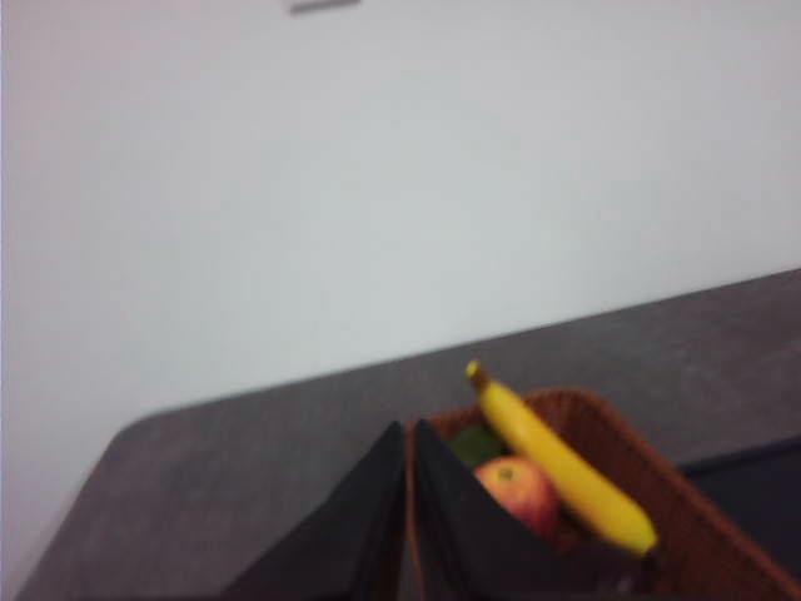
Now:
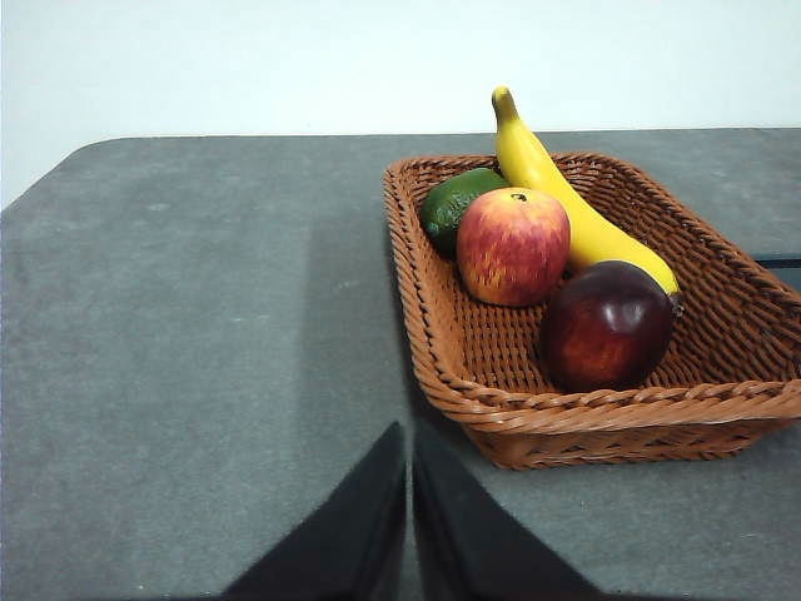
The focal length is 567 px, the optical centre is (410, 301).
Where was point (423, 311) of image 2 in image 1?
out of view
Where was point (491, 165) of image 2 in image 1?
[479, 420]
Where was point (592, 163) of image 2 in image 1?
[564, 399]
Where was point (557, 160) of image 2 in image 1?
[533, 402]
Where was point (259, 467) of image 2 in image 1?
out of view
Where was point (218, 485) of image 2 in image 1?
out of view
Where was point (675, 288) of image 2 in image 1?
[653, 541]
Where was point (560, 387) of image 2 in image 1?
out of view
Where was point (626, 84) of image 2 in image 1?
[581, 280]
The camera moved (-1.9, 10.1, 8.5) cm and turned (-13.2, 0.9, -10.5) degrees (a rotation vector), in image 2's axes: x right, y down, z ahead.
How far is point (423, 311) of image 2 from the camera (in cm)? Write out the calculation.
Match in image 1: out of view, so can't triangulate
Depth ~ 26.8 cm
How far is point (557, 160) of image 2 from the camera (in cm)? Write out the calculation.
Match in image 1: (533, 402)
Lens distortion: small
Without the rotation = (533, 402) rotated by (13.2, -0.9, 10.5) degrees = (513, 290)
Disparity in y = 290 - 160 = 130 px
Pixels from centre = 290 - 301 = -11 px
Depth = (focal length * move down - pixels from centre * move ahead) / disparity = (567 * 10.1 - (-11) * 8.5) / 130 = (5726.7 - (-93.5)) / 130 = 5820.2 / 130 = 44.8 cm
